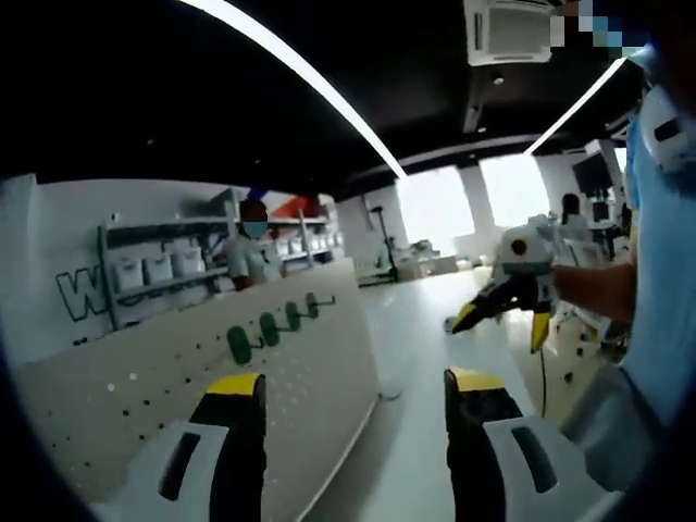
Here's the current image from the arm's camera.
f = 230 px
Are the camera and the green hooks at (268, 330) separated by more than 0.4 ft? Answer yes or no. yes
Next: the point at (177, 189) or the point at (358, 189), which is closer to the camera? the point at (177, 189)
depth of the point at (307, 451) around 0.9 ft
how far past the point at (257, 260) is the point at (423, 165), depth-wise around 11.6 ft
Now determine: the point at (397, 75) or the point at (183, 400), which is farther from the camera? the point at (397, 75)
